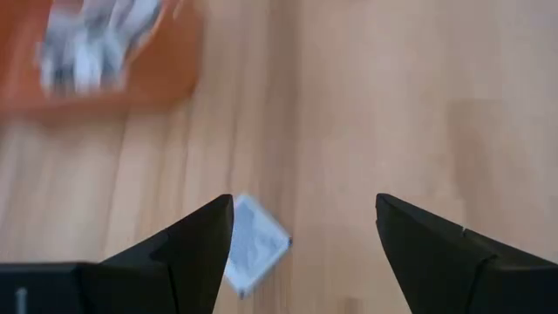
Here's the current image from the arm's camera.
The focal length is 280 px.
Q: Work out whether the surface at column 348, row 142 or the surface at column 224, row 209 is the more distant one.
A: The surface at column 348, row 142
Q: Estimate the camera's range to the surface at column 275, row 200.
A: 8.0 in
Q: please estimate depth for the surface at column 88, row 170
A: 9.0 in
Q: Is the surface at column 132, row 88 nearer the camera than the surface at column 199, row 101, or is it the reverse?
A: The surface at column 132, row 88
Q: How far would I have to move to get from the surface at column 132, row 88 to the surface at column 88, row 170 in a straight line?
A: 3.6 in
Q: Where along the depth axis is the surface at column 458, row 163, counting from the camera?
A: 7.7 in
Q: Straight-line distance, the surface at column 275, row 200 to the surface at column 458, row 163?
A: 5.1 in
